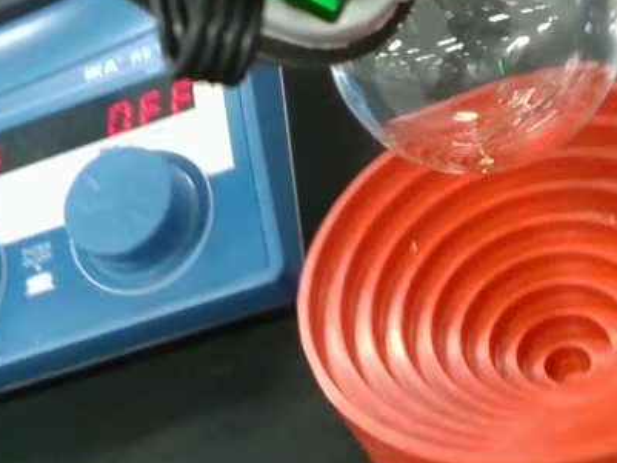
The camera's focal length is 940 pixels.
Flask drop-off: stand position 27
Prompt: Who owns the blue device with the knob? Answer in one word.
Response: Unknown

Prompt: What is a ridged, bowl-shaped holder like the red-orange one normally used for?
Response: It is normally used to hold round-bottomed glassware upright.

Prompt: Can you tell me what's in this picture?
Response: A rounded clear glass vessel hangs over a red-orange holder with concentric ridges, next to a blue IKA device with a knob and a red digital display, all on a dark surface.

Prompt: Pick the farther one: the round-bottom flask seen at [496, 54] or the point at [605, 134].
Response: The point at [605, 134].

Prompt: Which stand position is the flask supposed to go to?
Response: Stand position 27

